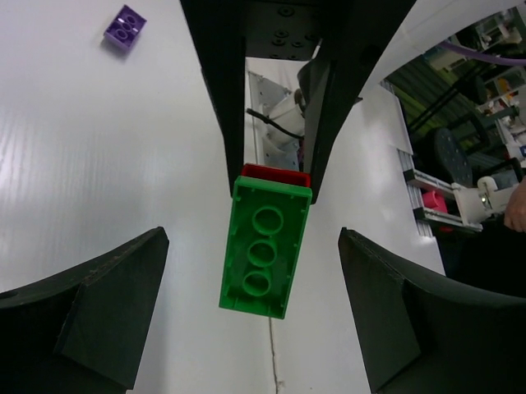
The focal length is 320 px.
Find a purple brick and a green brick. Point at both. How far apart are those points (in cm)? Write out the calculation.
Purple brick: at (126, 25), depth ~ 40.5 cm
Green brick: at (269, 209), depth ~ 13.7 cm
Offset across the image ~ 28.7 cm
Depth offset = 40.5 - 13.7 = 26.8 cm
Straight-line distance = sqrt(offset across the image**2 + depth offset**2) = sqrt(28.7**2 + 26.8**2) = 39.3 cm
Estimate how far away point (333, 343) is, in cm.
48.5
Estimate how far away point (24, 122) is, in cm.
31.4
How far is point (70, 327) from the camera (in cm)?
7.8
